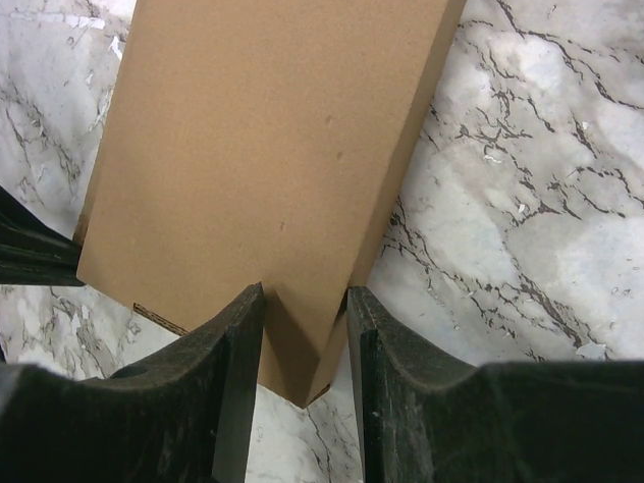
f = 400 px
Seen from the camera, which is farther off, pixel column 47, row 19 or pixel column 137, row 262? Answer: Pixel column 47, row 19.
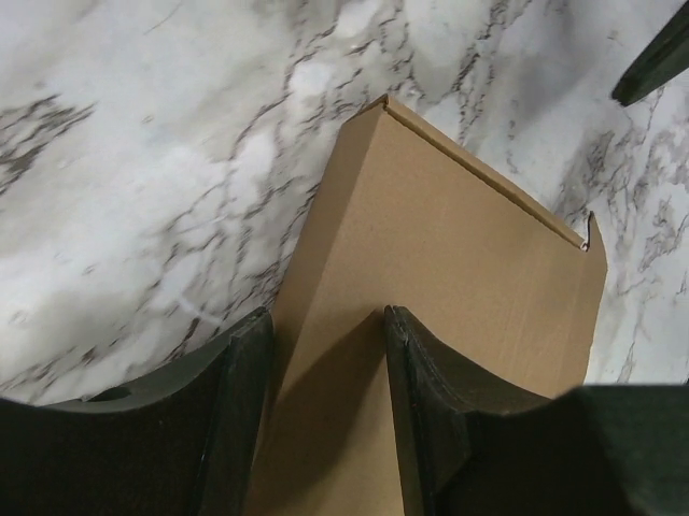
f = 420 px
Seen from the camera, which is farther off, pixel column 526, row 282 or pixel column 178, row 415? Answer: Pixel column 526, row 282.
